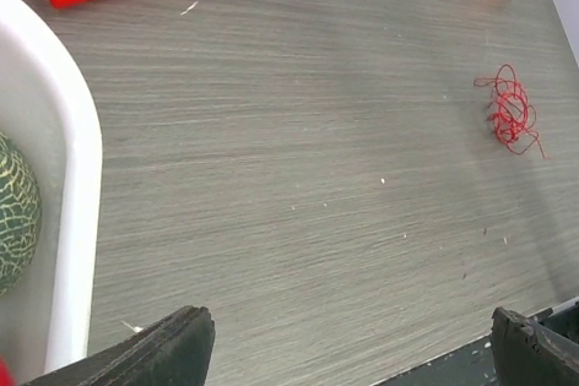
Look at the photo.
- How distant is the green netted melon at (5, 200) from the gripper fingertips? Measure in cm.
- The fingertips are 18.4 cm from the green netted melon at (5, 200).
